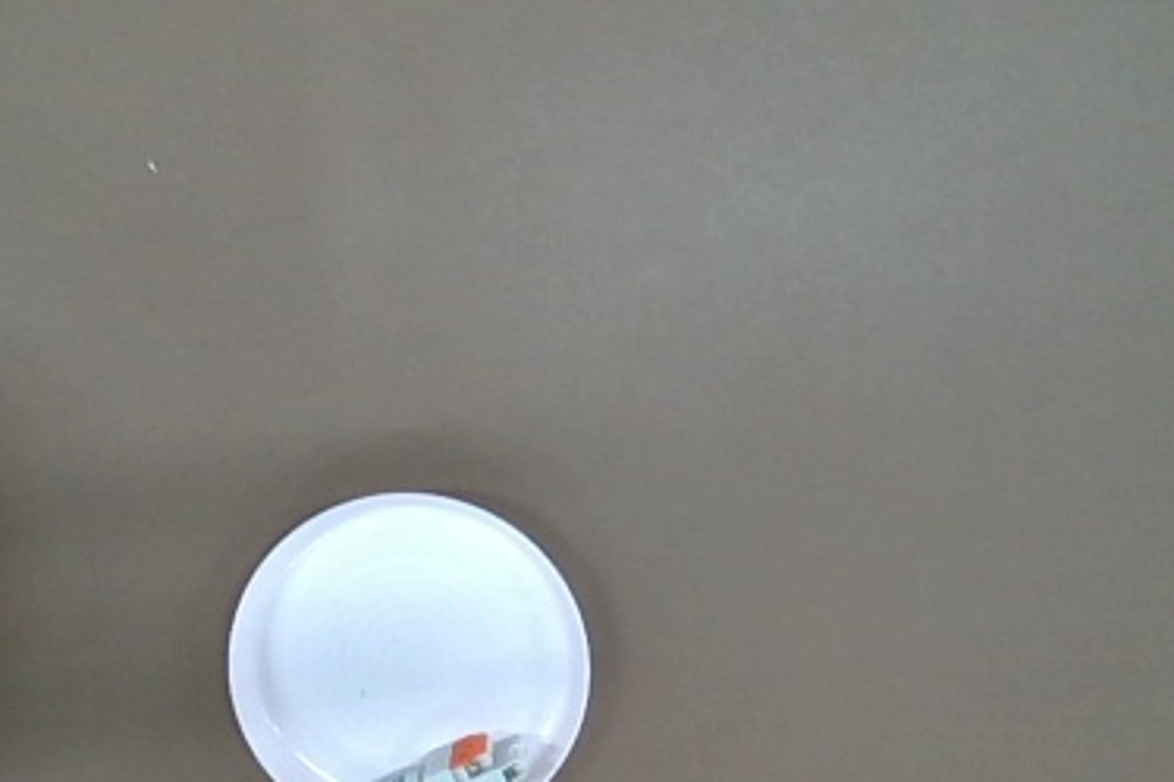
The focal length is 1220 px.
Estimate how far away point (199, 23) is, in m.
0.581
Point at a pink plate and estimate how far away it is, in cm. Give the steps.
Position in the image: (409, 642)
Edge pixels: (227, 668), (591, 668)
Size in pixels = 591 − 227 = 364 px
Physical size ≈ 18.6 cm
Distance from the camera = focal length × physical size ÷ size in pixels = 1220 × 18.6 ÷ 364 = 62.3 cm
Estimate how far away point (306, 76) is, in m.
0.584
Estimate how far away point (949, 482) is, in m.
0.611
